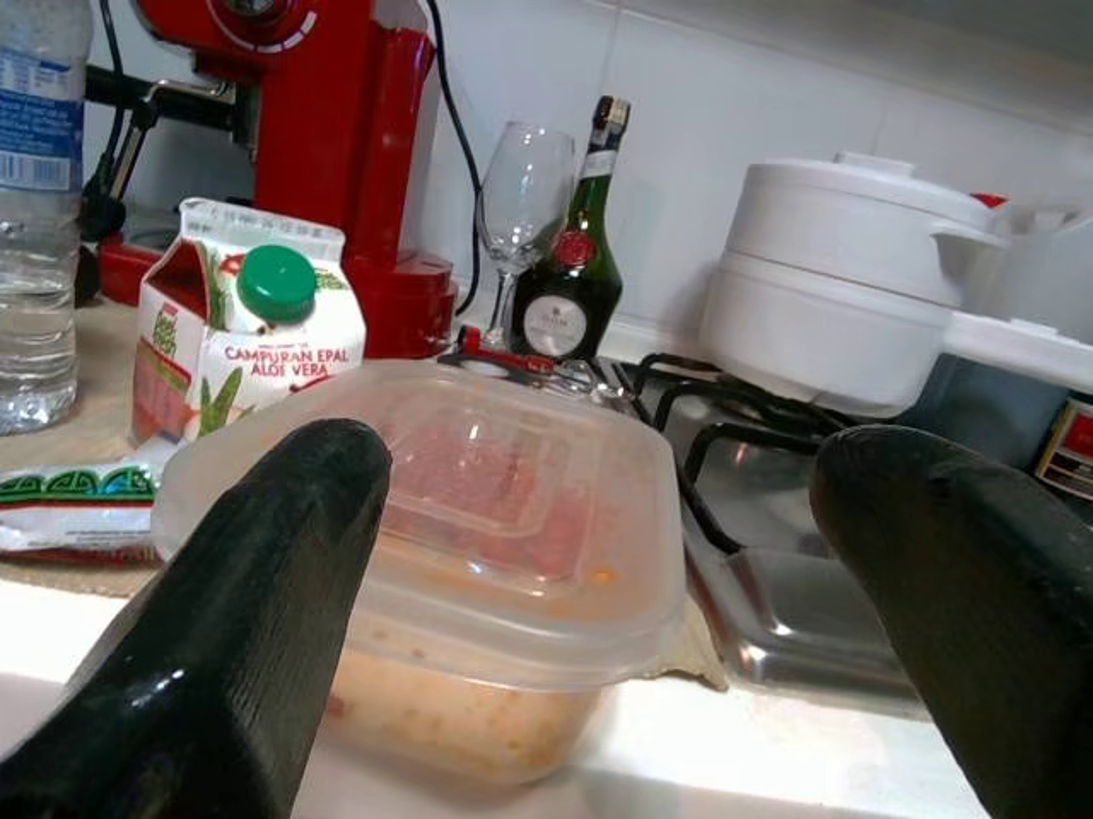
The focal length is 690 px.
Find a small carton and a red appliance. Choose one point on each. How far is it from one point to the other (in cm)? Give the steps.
Small carton: at (239, 340), depth ≈ 25.1 cm
Red appliance: at (316, 120), depth ≈ 46.4 cm
Gap across the image ≈ 17.1 cm
Depth gap = 46.4 - 25.1 = 21.3 cm
Straight-line distance = √(gap across the image² + depth gap²) = √(17.1² + 21.3²) = 27.3 cm
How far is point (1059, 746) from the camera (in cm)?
6.1
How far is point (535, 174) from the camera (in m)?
0.558
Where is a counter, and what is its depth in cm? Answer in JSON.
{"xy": [718, 760], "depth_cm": 20.0}
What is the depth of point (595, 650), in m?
0.141
